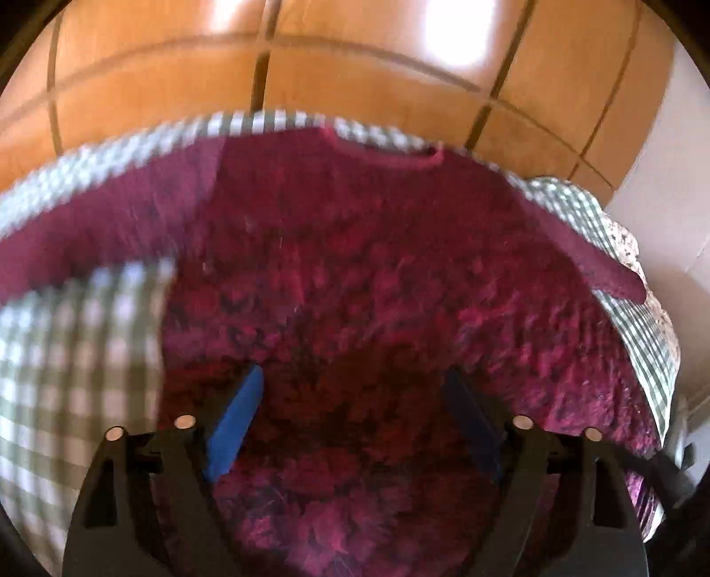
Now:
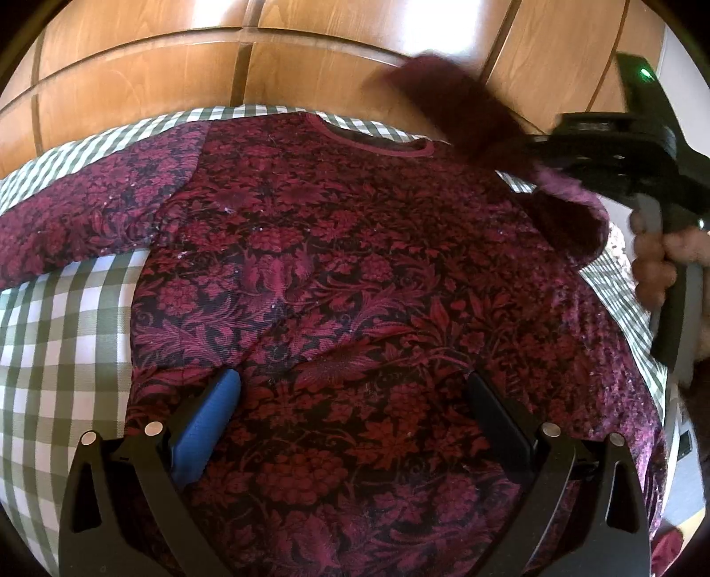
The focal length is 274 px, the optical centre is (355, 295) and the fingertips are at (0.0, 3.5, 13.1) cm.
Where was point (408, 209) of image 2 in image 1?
[416, 221]
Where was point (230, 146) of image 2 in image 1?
[247, 163]
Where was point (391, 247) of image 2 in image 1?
[401, 258]
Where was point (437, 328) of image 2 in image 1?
[442, 336]
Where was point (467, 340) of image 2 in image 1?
[468, 348]
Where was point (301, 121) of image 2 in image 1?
[315, 138]
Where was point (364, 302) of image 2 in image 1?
[377, 310]
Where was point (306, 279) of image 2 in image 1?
[324, 289]
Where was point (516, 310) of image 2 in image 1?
[516, 319]
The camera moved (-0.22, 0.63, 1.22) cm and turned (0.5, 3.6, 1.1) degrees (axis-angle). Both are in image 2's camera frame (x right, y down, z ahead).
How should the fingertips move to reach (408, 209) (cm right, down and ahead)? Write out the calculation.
In image 1: (416, 221)
Lens distortion: too large to triangulate
Estimated depth: about 19.7 cm
Right of the camera: about 4.0 cm
Down from the camera: about -6.5 cm
Offset = (right, down, depth) - fingertips = (4.0, -6.5, 19.7) - (0.0, 3.5, 13.1) = (4.0, -10.0, 6.6) cm
Would closing now pinch that exact spot? no
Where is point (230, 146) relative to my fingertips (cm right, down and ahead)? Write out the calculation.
In image 1: (247, 163)
Lens distortion: too large to triangulate
Estimated depth: about 18.6 cm
Right of the camera: about -10.4 cm
Down from the camera: about -12.3 cm
Offset = (right, down, depth) - fingertips = (-10.4, -12.3, 18.6) - (0.0, 3.5, 13.1) = (-10.4, -15.8, 5.5) cm
Would closing now pinch that exact spot? no
